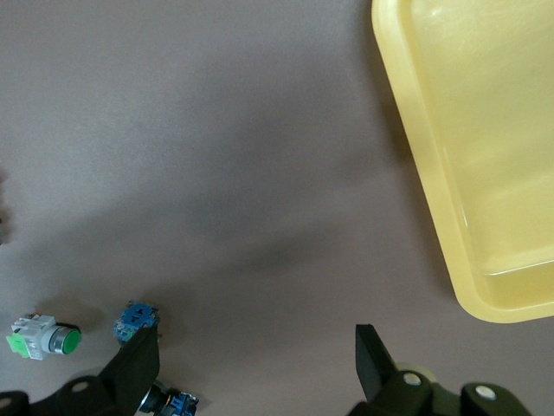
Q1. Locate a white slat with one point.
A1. This photo doesn't show any white slat.

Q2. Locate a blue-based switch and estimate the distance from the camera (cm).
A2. [137, 320], 32.6 centimeters

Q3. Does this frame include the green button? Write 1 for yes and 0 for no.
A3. 1

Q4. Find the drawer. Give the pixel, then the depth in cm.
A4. No drawer in view, so I can't say.

